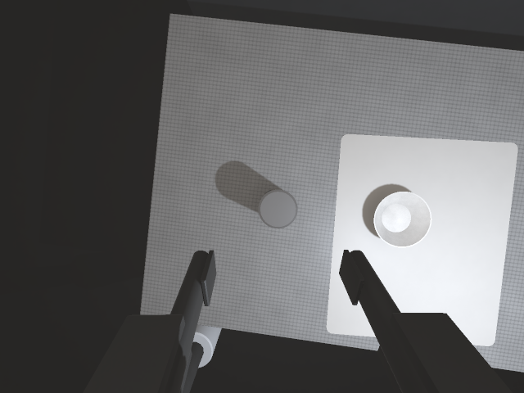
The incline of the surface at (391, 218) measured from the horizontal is 0 degrees.
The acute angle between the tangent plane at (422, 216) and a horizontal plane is 41 degrees.
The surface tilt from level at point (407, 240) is 42 degrees.
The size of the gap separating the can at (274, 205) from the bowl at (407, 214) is 17.7 centimeters.
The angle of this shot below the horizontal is 86 degrees.
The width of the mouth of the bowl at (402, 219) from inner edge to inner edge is 11.8 centimeters.
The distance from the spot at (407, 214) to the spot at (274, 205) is 32.2 centimeters.
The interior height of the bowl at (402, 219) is 2.4 centimeters.
